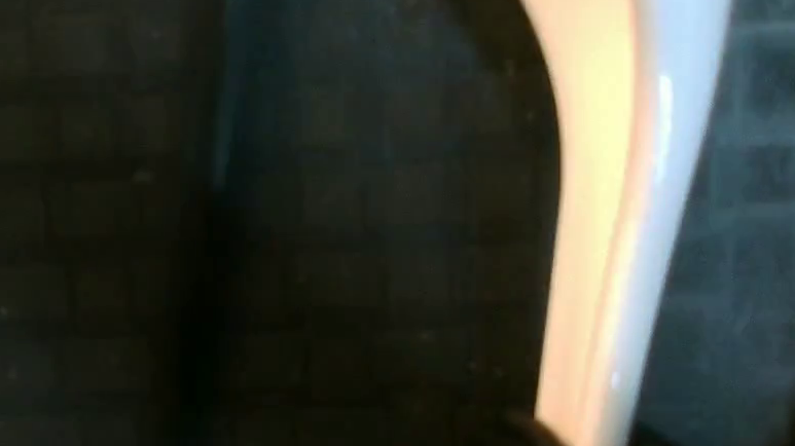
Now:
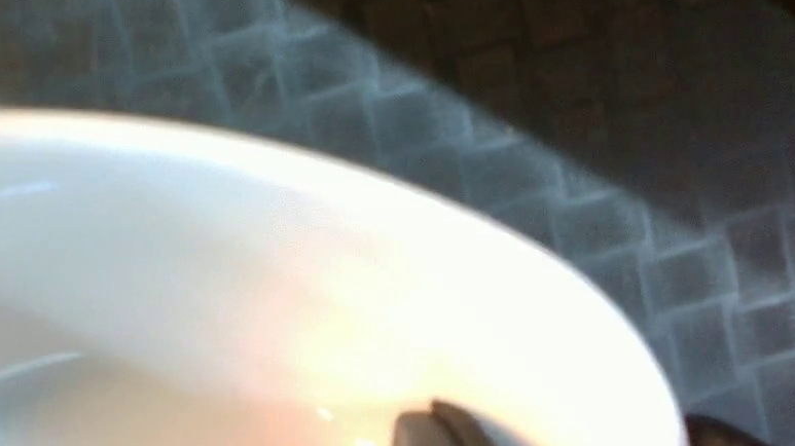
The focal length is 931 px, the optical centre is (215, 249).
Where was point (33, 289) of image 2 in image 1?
out of view
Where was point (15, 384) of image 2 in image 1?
out of view
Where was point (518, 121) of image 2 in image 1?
out of view
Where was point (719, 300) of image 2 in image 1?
out of view
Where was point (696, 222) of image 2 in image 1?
out of view
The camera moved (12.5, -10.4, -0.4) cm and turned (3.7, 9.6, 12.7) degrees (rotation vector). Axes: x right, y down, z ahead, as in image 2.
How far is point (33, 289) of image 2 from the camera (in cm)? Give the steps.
Same point in image 1: out of view, so can't triangulate
Depth ≈ 12.9 cm
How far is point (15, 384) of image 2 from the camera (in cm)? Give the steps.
Same point in image 1: out of view, so can't triangulate
Depth ≈ 13.3 cm
